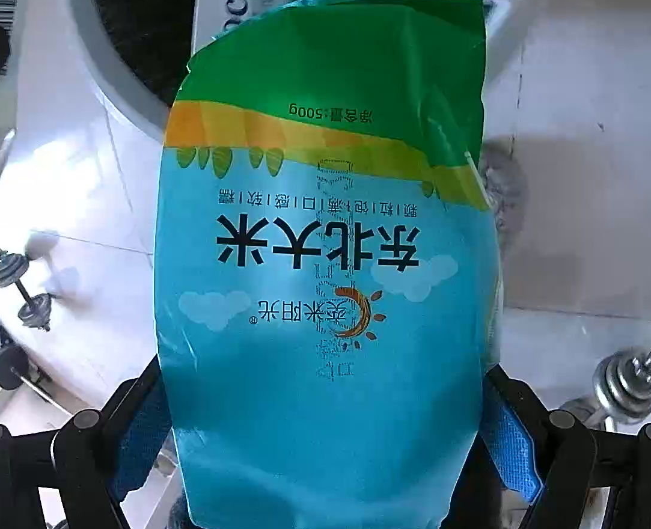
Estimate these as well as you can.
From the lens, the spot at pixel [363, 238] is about 89 millimetres away.
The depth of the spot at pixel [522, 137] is 342 millimetres.
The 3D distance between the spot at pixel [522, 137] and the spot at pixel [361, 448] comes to 372 millimetres.
